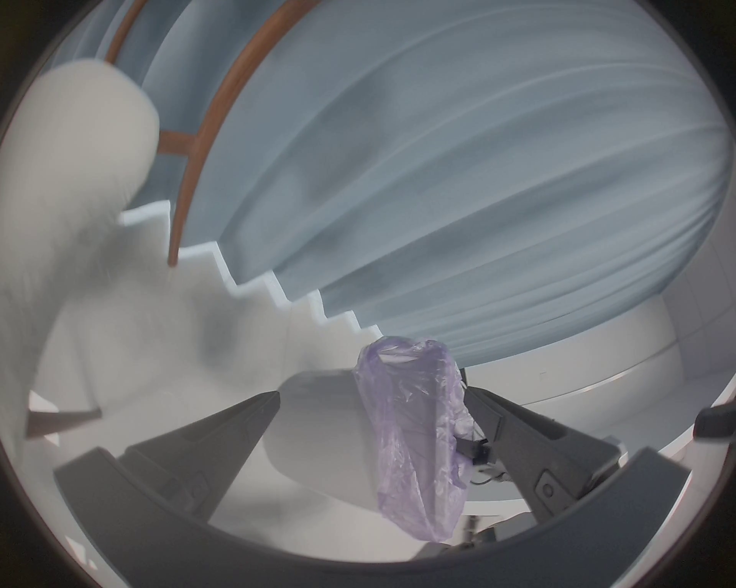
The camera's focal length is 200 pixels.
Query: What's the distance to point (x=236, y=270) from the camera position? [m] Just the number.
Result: 0.483
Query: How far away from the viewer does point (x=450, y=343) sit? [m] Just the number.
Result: 1.271
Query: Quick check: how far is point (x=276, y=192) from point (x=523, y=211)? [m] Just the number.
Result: 0.585
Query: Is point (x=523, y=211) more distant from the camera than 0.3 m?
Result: yep
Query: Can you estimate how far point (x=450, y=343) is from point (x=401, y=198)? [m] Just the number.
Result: 1.147
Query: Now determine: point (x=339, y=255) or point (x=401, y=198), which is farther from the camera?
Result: point (x=339, y=255)
